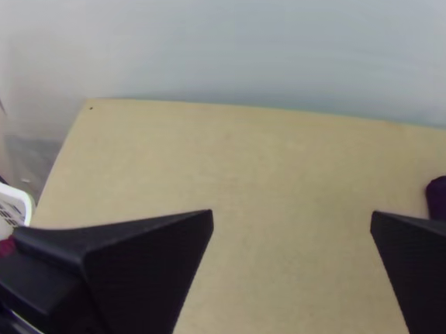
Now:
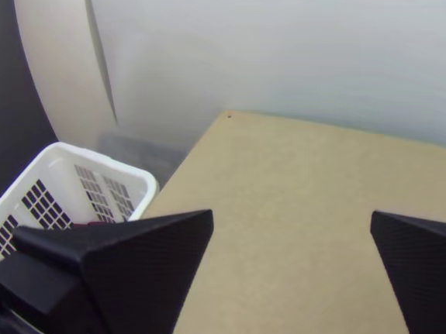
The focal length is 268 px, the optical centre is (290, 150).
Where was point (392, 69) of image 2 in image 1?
[254, 30]
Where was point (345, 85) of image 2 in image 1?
[201, 55]
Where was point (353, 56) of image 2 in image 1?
[203, 22]
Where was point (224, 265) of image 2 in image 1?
hidden
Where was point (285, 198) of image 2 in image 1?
[135, 209]
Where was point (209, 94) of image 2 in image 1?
[71, 86]
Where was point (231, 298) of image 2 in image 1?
hidden
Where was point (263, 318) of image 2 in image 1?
out of view
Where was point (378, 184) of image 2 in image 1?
[237, 178]
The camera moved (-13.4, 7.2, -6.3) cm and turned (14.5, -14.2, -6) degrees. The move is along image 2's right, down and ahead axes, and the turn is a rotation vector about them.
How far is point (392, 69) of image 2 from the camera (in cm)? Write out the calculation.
In image 1: (254, 30)
Lens distortion: too large to triangulate
Estimated depth ≈ 46.0 cm
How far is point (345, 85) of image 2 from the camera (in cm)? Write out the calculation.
In image 1: (201, 55)
Lens distortion: too large to triangulate
Estimated depth ≈ 50.0 cm
